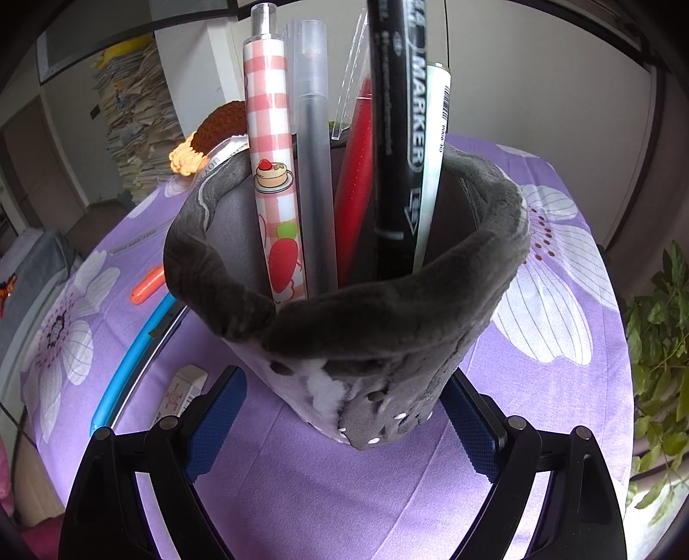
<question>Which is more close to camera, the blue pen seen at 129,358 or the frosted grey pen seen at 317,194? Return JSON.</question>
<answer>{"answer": "frosted grey pen"}</answer>
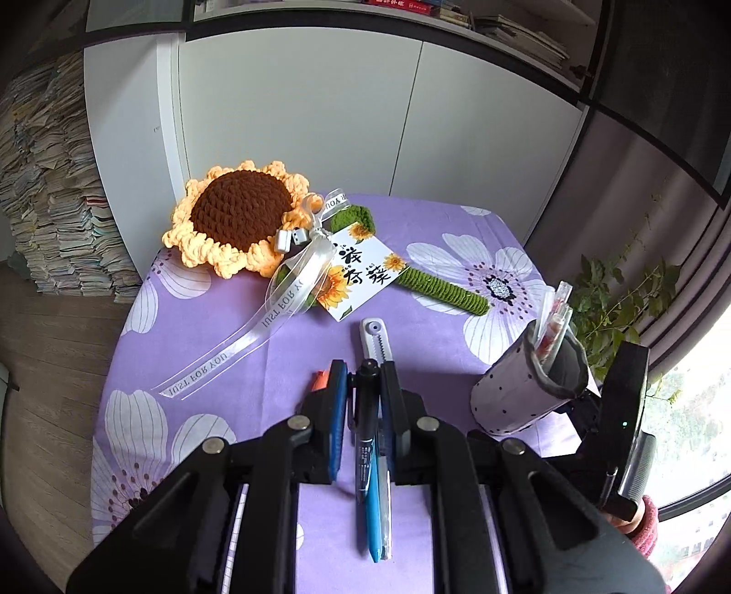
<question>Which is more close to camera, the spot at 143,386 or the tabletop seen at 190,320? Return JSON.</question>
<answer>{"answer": "spot at 143,386"}</answer>
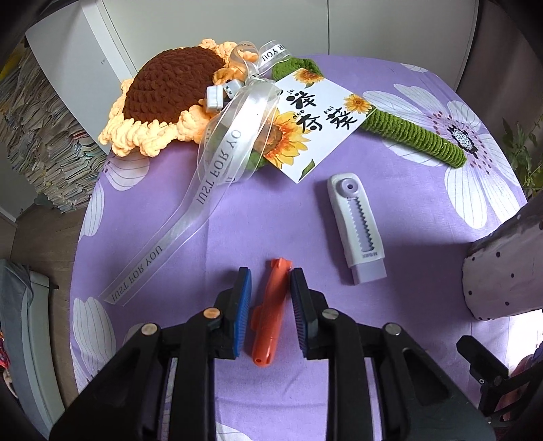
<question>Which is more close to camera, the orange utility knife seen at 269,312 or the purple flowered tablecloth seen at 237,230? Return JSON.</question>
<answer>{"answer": "orange utility knife"}</answer>
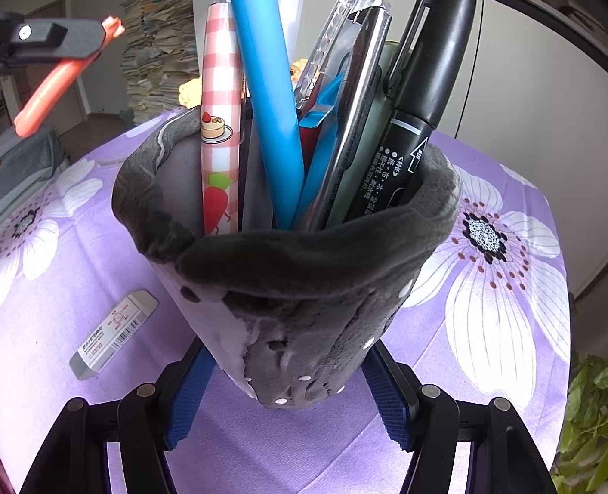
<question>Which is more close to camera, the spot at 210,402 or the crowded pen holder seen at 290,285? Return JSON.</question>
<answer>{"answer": "crowded pen holder seen at 290,285"}</answer>
